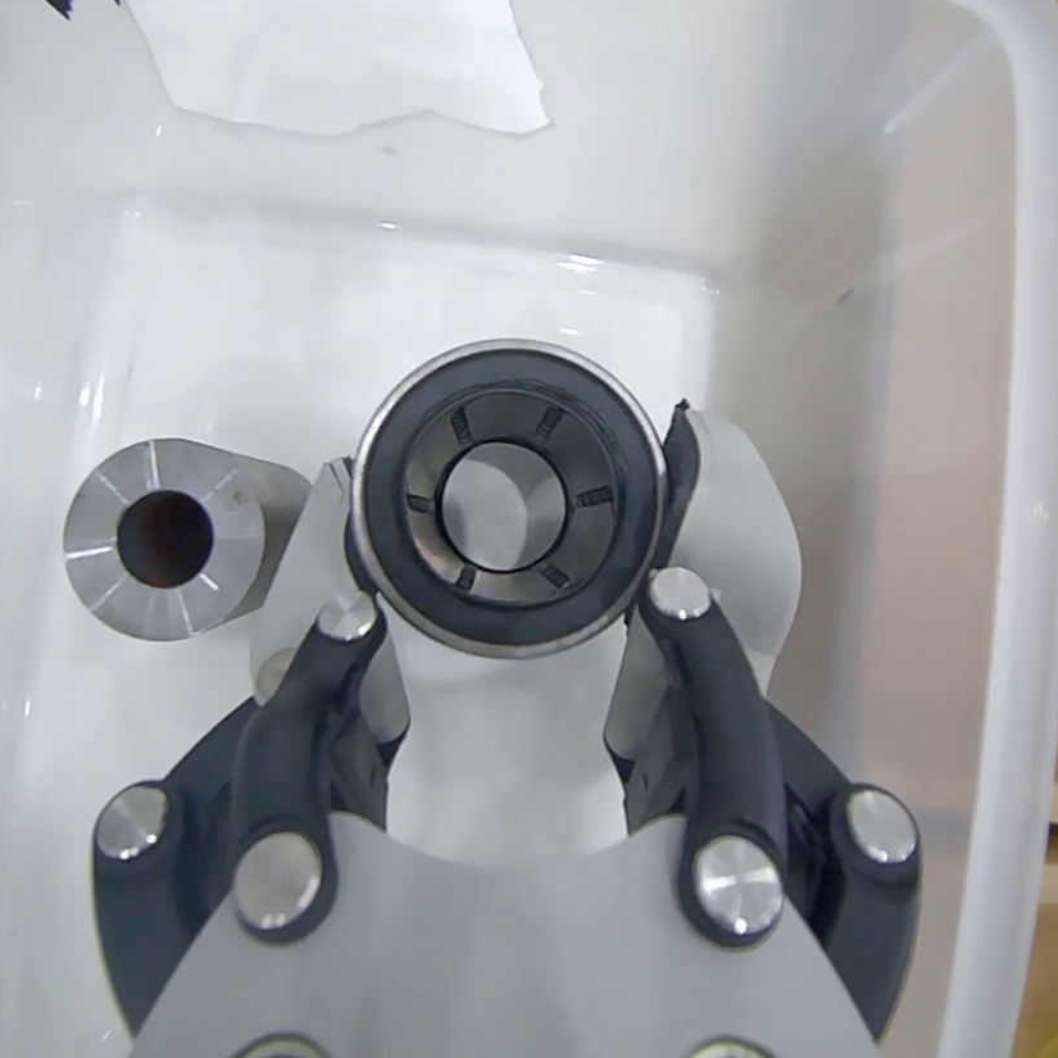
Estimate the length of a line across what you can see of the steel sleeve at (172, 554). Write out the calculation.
True size ~ 3.7 cm
Edge pixels: (149, 638), (204, 443)
Size in pixels = sqrt((204 - 149)**2 + (638 - 443)**2) = 203 px
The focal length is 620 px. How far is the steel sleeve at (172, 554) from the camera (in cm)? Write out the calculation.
Depth = focal length * true size / size in pixels = 620 * 3.7 / 203 = 11.3 cm
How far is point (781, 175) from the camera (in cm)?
13.2
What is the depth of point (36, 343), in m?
0.15
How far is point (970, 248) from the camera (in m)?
0.09
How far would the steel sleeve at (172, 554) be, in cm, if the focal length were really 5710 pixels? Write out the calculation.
Depth = focal length * true size / size in pixels = 5710 * 3.7 / 203 = 104.1 cm
